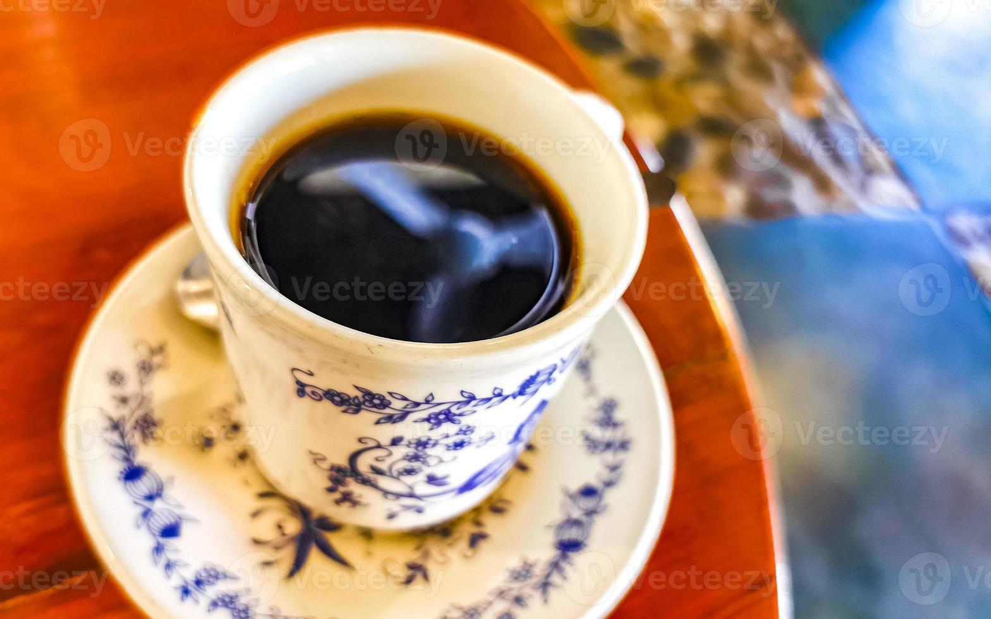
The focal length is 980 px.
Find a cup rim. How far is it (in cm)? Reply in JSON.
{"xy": [424, 350], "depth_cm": 15.6}
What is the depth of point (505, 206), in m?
0.232
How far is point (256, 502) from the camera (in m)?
0.208
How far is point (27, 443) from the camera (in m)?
0.211
